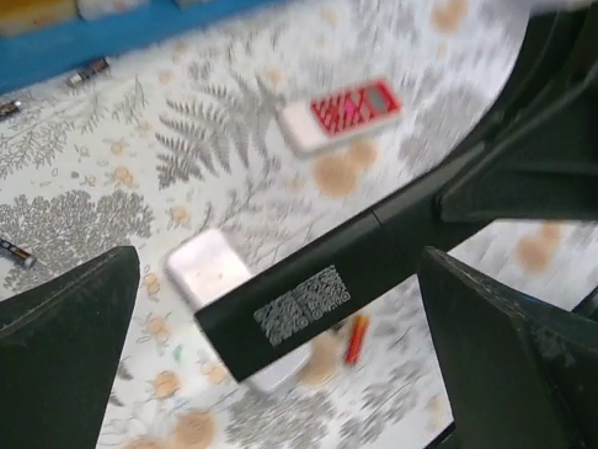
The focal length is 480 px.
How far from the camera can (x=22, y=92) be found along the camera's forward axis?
1.322 ft

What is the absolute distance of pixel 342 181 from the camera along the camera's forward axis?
46.5cm

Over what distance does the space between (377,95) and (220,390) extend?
0.318m

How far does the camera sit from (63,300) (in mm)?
102

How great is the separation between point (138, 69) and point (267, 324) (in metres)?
0.331

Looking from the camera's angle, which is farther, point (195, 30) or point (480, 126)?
point (195, 30)

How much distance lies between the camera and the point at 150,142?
422mm

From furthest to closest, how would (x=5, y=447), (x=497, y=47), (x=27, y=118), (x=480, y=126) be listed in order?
(x=497, y=47), (x=27, y=118), (x=480, y=126), (x=5, y=447)

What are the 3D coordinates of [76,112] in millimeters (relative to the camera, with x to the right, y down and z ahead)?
(-195, -98, 412)

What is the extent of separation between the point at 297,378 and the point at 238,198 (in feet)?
0.522

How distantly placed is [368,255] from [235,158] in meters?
0.255

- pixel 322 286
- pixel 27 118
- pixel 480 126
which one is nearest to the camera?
pixel 322 286

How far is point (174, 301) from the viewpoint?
38.2 cm

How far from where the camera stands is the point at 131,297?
0.150 m

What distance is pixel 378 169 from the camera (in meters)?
0.482

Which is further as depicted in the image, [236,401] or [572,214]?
[236,401]

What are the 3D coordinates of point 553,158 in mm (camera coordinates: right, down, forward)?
(114, -30, 217)

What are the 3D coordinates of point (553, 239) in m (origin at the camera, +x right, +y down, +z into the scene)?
(0.267, 0.015, 0.514)

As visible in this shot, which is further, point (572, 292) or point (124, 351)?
point (572, 292)

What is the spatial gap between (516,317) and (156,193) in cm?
35.4

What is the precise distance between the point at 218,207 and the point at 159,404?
0.163m

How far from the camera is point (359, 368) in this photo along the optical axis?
407 millimetres

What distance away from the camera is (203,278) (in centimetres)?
37.6
